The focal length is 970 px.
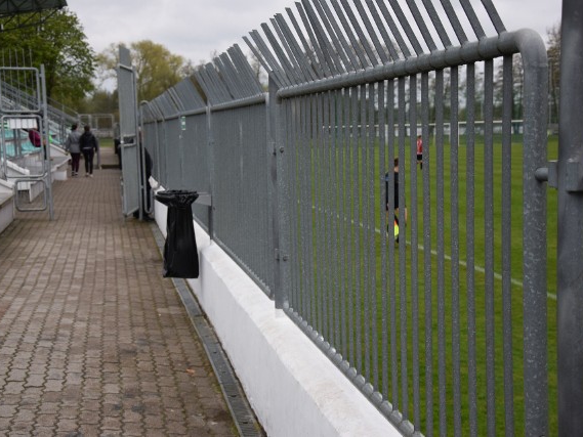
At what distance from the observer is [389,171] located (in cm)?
332

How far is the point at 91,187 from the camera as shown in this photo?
95.9 ft

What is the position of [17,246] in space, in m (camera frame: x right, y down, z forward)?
(-4.07, 0.41, 14.43)

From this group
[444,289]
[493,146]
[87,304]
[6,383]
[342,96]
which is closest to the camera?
[493,146]

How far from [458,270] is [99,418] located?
11.8ft

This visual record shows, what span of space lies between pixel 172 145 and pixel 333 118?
10.2 m

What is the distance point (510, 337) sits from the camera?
97.0 inches

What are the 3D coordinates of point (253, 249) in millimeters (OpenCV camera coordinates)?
(-264, 214, 6760)

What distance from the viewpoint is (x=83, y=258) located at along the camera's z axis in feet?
43.3

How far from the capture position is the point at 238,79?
6720 mm

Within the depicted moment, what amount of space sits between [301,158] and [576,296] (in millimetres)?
2791

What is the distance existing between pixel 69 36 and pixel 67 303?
53516 millimetres

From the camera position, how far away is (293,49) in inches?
186

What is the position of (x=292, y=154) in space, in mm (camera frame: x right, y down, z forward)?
(5, -337, 5067)

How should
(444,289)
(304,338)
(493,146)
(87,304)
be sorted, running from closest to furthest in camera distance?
(493,146) → (444,289) → (304,338) → (87,304)

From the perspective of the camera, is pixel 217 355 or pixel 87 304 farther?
pixel 87 304

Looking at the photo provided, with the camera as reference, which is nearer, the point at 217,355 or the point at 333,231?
the point at 333,231

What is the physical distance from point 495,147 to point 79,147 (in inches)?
1346

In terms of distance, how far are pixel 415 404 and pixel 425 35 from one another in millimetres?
1220

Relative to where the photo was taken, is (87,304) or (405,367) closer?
(405,367)

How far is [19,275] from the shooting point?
11576 mm

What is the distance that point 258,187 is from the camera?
6.34 m

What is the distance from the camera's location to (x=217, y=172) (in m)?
8.60
